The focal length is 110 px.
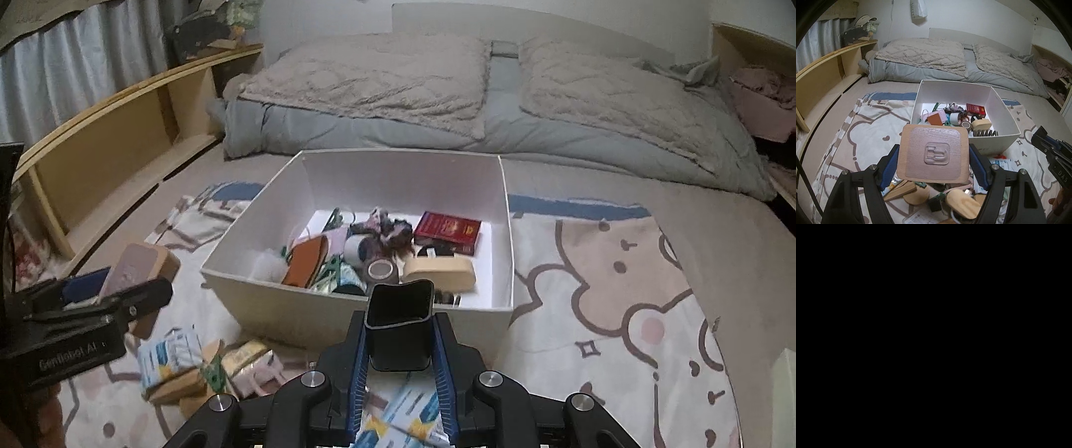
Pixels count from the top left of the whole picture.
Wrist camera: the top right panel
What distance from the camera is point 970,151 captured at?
3.93 inches

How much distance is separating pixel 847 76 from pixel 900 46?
0.586 m

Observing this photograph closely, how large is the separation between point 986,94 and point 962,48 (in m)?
0.627

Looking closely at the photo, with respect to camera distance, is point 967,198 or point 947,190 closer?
point 967,198

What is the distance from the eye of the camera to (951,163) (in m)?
0.097

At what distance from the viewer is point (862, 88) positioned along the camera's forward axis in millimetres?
581

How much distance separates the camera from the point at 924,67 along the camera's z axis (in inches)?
26.44

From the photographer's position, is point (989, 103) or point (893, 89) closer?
point (989, 103)

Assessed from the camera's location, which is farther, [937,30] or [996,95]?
[937,30]

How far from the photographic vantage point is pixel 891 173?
81 mm

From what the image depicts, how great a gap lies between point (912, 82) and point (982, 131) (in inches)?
22.33

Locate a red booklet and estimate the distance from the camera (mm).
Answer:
[975, 109], 431 mm

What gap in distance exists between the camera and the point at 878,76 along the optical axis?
62.3 cm

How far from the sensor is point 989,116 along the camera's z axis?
428 millimetres

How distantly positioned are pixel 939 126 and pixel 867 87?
2.265 feet

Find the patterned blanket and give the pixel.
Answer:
(868,124)

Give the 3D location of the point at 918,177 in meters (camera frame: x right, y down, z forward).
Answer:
(-0.015, 0.059, 0.093)

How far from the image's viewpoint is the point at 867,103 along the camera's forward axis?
419mm

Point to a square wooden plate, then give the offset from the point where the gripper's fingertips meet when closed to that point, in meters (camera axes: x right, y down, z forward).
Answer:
[933,153], offset (0.001, 0.000, -0.030)

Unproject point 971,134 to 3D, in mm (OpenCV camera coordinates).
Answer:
(135, 58, 353)

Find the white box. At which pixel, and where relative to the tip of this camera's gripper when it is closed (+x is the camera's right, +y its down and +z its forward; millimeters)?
(994, 144), offset (169, 40, 119)
